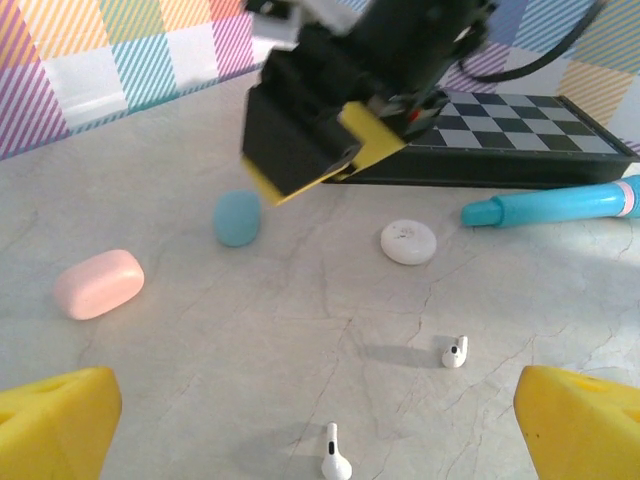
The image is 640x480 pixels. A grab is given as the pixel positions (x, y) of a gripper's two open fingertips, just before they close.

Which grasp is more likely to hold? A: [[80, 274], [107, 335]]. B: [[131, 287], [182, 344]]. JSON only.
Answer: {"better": "A", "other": "finger_hits_object"}

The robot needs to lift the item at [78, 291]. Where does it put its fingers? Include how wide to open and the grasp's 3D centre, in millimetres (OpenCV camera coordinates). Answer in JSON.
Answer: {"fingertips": [[52, 310], [150, 273]], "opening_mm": 71, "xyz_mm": [-160, 38, 297]}

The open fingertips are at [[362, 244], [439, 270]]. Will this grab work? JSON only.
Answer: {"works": false, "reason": "slips"}

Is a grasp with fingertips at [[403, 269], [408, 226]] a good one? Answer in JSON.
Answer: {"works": true}

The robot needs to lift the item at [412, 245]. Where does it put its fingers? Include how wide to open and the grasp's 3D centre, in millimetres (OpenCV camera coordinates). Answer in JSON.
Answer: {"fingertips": [[369, 236], [444, 257]], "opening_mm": 70, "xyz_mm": [84, 5, 360]}

